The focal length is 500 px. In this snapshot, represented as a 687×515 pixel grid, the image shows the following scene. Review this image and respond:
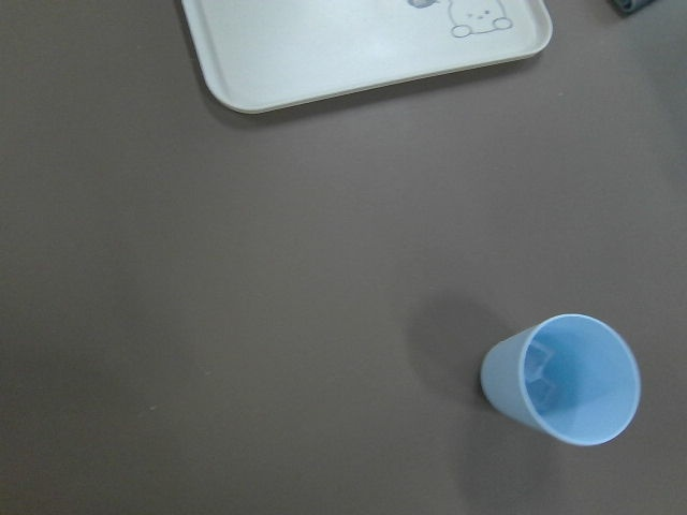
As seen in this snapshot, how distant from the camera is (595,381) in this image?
1.073 feet

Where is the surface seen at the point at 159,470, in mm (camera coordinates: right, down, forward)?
(-121, 138, 328)

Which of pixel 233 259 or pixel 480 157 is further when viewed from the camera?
pixel 480 157

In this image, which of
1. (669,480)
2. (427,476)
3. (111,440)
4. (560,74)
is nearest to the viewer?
(111,440)

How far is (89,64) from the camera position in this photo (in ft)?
1.267

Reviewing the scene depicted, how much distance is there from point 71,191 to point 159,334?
0.406 ft

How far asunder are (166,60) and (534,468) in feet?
1.368

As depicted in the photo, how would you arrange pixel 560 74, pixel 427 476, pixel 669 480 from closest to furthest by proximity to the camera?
pixel 427 476 → pixel 669 480 → pixel 560 74

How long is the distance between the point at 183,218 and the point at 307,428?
17.6 centimetres

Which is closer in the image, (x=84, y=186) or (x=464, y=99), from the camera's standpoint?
(x=84, y=186)

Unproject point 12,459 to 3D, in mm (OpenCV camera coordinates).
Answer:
(-212, 128, 318)

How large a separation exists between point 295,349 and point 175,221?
0.129m

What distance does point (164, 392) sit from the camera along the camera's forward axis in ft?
1.112

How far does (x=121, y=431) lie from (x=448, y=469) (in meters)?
0.224

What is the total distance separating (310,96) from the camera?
1.297 ft

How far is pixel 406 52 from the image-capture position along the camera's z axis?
16.71 inches

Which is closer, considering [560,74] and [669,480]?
[669,480]

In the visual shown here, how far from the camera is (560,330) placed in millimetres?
329

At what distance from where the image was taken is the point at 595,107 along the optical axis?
44.1 cm

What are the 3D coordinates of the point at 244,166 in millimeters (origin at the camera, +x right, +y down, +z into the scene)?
(-77, -72, 384)

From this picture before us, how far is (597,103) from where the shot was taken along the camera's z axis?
1.449 ft

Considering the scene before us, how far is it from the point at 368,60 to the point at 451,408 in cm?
28.6

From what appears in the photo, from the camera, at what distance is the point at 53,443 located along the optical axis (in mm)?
323
